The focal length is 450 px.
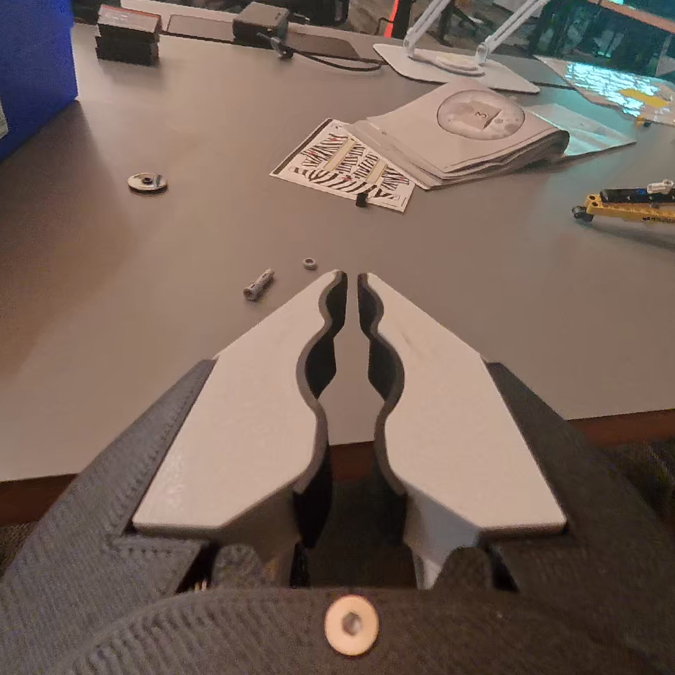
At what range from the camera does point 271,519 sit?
0.068 meters

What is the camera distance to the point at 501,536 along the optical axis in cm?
6.4

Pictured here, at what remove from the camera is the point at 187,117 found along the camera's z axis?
1.260 feet

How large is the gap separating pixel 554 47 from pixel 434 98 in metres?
5.070

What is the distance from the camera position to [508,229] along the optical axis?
12.93 inches

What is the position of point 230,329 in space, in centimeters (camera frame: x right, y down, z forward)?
(-5.1, -0.5, 22.0)

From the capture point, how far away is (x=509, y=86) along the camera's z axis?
612 mm

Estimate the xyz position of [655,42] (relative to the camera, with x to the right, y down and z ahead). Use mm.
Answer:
(2733, -2537, 3577)

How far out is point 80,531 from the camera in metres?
0.067

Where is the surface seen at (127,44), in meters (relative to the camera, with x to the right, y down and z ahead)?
(-0.207, -0.294, 0.443)

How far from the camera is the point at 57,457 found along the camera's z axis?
0.165 meters

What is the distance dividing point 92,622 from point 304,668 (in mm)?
27

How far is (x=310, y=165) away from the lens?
1.163 ft

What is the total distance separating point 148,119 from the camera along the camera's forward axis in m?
0.370

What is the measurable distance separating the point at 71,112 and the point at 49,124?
0.029m
